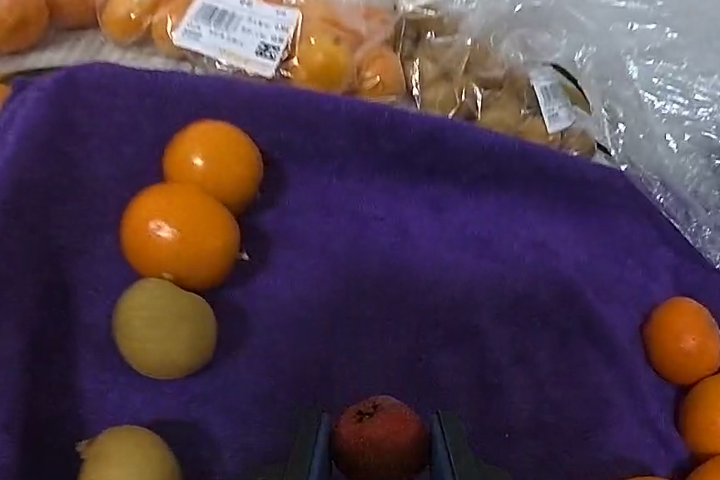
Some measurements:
would the small red fruit at pixel 379,442 travel farther from the camera or closer to it on its way to the purple towel at pixel 428,258?
Answer: Farther.
Tell me if the purple towel at pixel 428,258 is up or down from the small red fruit at pixel 379,442 in this photo.
Answer: Up.
Is the width of the small red fruit at pixel 379,442 under 6 centimeters? Write 1 for yes and 0 for no.
Answer: 1
